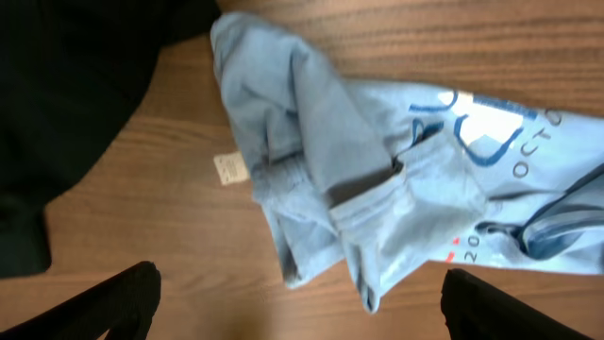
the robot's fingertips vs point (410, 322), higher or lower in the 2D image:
Higher
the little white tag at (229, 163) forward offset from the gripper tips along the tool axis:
157mm
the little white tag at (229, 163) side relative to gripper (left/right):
Left
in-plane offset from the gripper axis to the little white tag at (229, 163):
60mm left, then 33mm down
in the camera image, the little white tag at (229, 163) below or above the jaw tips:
Above
